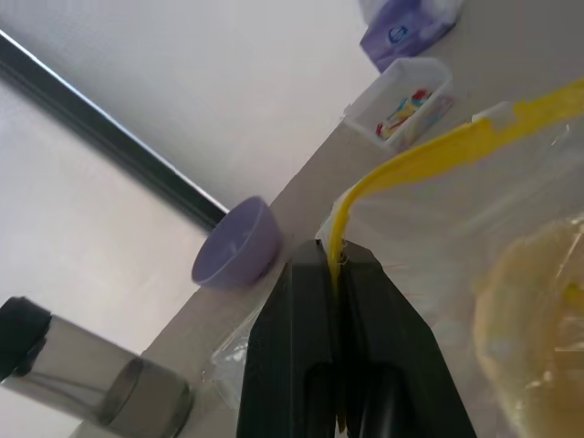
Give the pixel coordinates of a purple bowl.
(239, 255)
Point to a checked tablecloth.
checked tablecloth not visible
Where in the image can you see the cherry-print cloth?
no cherry-print cloth in view
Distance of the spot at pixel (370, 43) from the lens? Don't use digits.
twenty-two inches
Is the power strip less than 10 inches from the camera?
no power strip visible
